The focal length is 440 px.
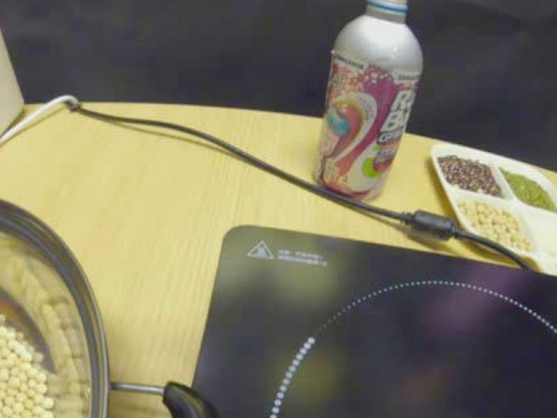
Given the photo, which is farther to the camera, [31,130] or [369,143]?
[31,130]

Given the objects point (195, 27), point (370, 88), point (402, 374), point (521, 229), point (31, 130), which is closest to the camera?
point (402, 374)

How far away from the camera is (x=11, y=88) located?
413 mm

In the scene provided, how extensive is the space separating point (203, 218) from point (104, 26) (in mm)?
385

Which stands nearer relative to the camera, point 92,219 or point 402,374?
point 402,374

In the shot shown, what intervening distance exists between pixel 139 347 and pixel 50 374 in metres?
0.066

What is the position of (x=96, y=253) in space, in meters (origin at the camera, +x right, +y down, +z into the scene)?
(-0.127, 0.033, 0.283)

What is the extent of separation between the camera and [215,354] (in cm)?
18.0

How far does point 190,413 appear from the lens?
0.439 ft

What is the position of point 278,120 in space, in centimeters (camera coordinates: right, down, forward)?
(0.4, -11.2, 47.9)

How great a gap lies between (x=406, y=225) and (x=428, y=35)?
329mm

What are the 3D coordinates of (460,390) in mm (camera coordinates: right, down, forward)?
(93, 89, 177)

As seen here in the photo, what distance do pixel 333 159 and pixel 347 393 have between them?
22.9 cm

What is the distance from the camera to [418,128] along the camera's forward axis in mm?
594

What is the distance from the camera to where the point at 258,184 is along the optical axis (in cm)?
37.2

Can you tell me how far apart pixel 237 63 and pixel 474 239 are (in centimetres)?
39.3

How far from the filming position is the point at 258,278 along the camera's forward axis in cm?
22.1

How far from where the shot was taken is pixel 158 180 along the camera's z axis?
36.3 centimetres

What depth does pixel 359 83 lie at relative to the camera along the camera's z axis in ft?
0.984

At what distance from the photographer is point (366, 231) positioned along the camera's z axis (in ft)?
1.123

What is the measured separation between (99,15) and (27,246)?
1.550 ft

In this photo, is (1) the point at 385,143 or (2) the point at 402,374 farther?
(1) the point at 385,143

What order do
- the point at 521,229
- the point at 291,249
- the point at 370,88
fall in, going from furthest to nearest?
the point at 521,229 > the point at 370,88 > the point at 291,249
